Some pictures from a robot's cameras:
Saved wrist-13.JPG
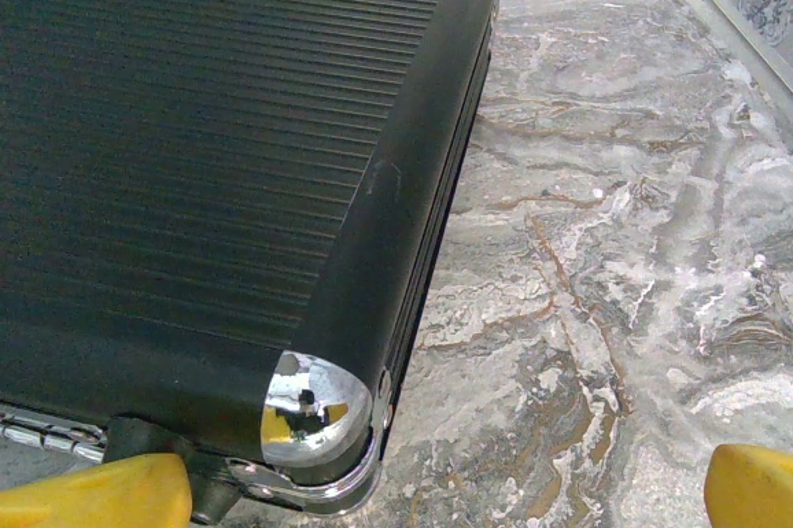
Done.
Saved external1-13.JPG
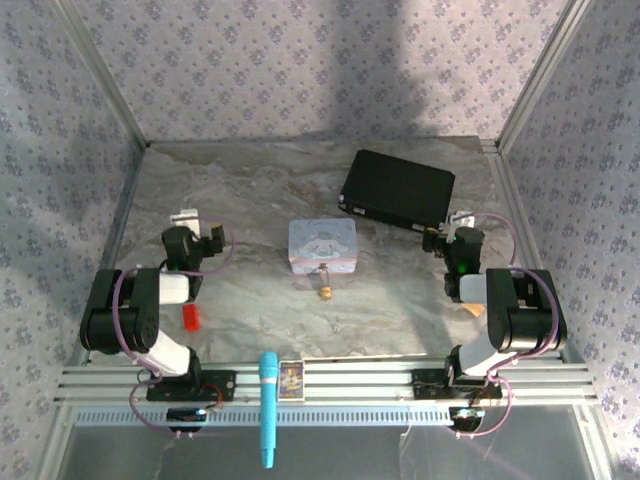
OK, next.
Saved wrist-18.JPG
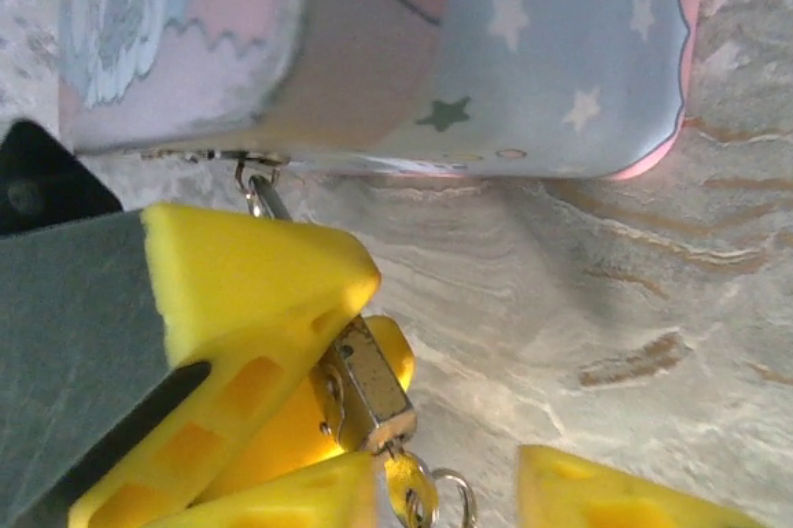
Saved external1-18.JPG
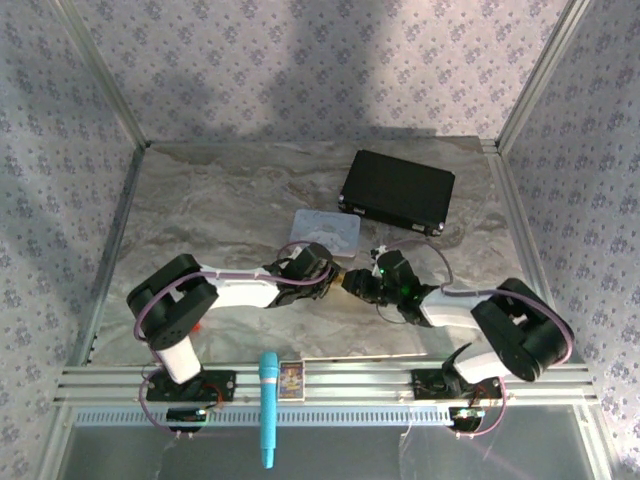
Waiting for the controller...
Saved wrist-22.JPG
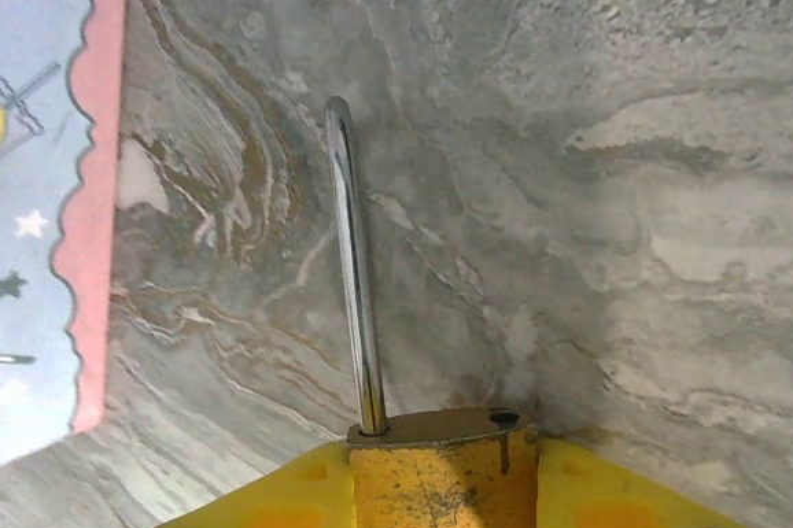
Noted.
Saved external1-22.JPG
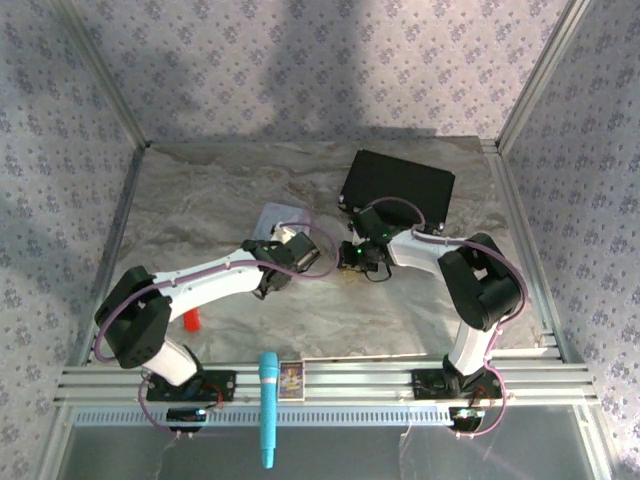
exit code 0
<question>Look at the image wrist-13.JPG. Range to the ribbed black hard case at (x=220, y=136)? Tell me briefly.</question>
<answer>125 mm from the camera.</answer>
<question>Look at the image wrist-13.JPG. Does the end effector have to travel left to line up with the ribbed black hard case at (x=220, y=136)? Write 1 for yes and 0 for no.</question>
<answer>1</answer>
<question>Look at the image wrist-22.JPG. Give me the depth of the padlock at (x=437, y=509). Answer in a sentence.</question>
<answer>It's about 80 mm away.</answer>
